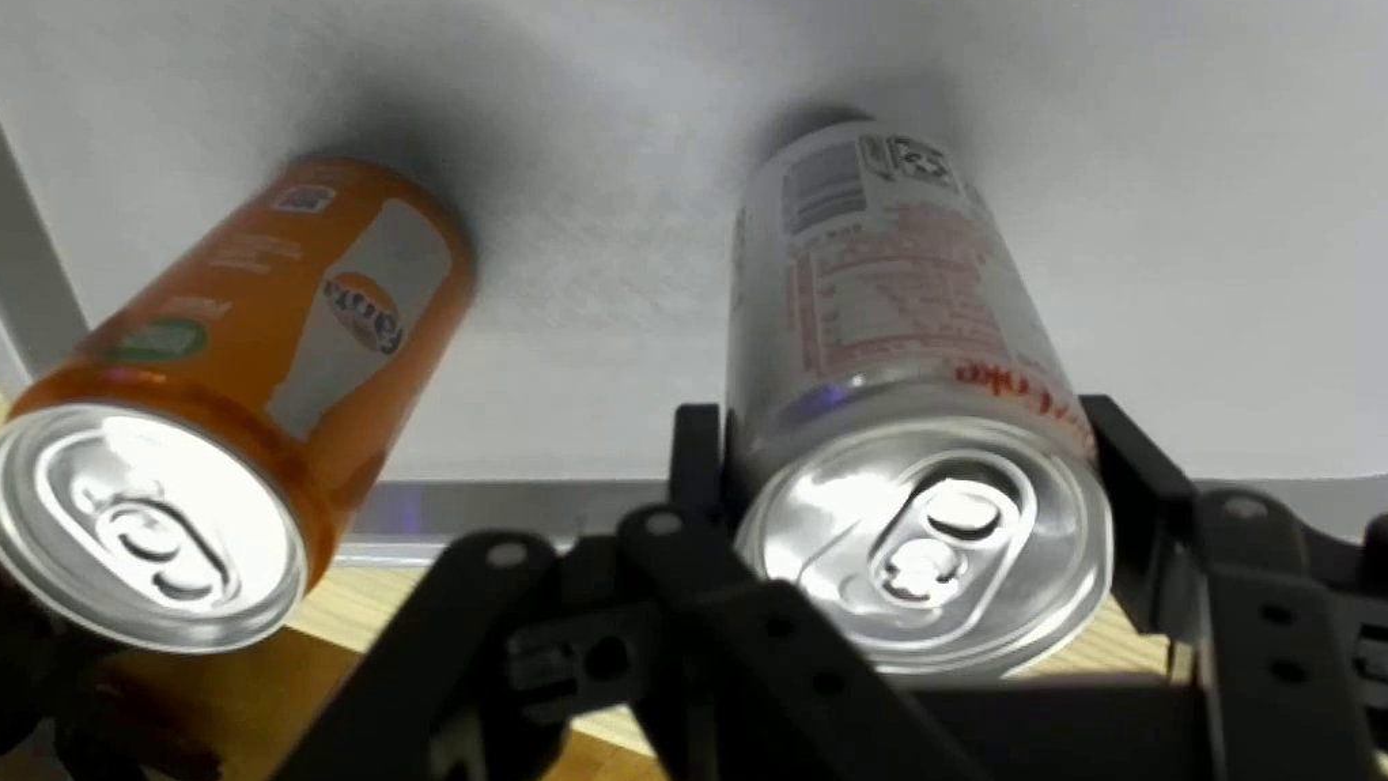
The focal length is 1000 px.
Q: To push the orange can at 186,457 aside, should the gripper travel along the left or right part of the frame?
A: left
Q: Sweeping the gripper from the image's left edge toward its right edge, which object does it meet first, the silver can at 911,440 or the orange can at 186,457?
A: the orange can
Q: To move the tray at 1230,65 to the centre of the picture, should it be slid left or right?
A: left
